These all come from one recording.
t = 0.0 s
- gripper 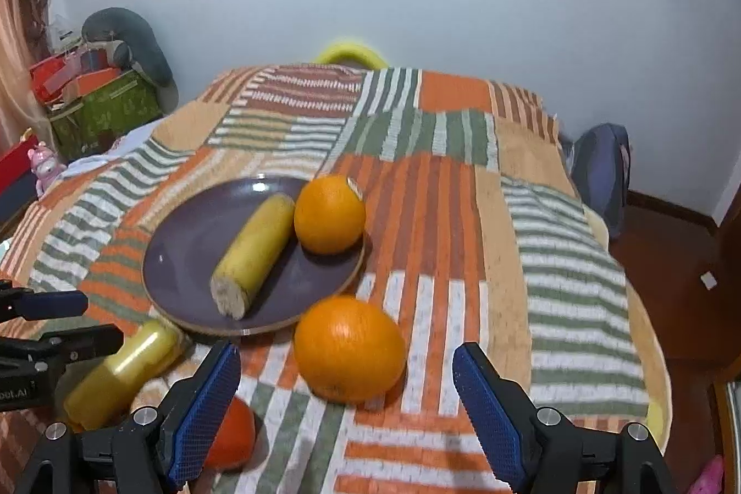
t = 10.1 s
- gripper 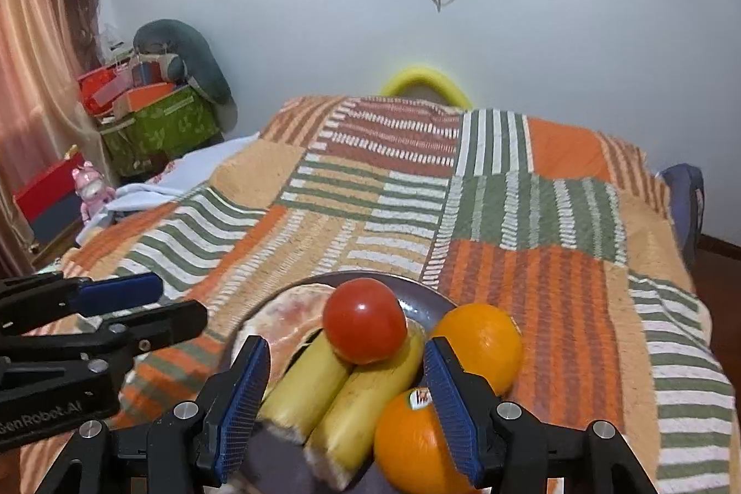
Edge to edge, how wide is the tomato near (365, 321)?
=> about 4.6cm
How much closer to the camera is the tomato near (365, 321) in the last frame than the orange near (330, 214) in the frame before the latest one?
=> 7.2cm
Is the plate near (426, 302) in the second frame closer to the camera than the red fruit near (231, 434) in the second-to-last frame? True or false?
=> false
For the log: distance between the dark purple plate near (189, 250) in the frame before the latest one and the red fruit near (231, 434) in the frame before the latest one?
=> about 18.4cm
